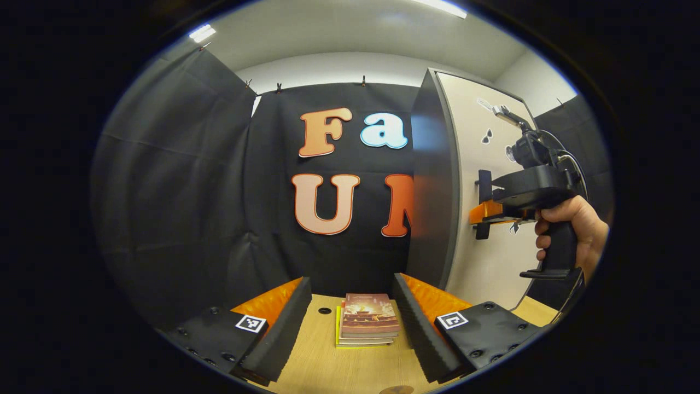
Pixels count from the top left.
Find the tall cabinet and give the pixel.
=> 435,180
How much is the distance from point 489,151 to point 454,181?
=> Approx. 13.6 centimeters
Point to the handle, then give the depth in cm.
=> 483,191, 25.6 centimeters
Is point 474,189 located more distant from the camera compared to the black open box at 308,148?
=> The camera can't see the black open box from here.
